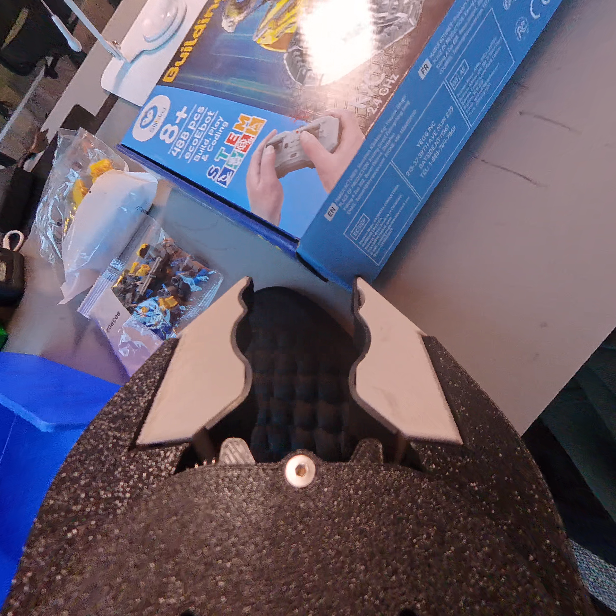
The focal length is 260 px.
> Who's closer to the camera, the spot at pixel (239, 472) or the spot at pixel (119, 308)?
the spot at pixel (239, 472)
> Quick one: depth of the spot at pixel (316, 318)? Roughly is fine.
around 17 cm
> The spot at pixel (598, 118) from the spot at pixel (81, 423), distance? Roughly is fine.
around 33 cm
> Relative to the camera, is the spot at pixel (266, 61) nearer than the spot at pixel (525, 364)?
no
> the depth at the spot at pixel (598, 118)? Roughly is fine.
around 15 cm
> I'd like the distance from the camera to the spot at pixel (81, 423). Roughly is fine.
around 13 cm
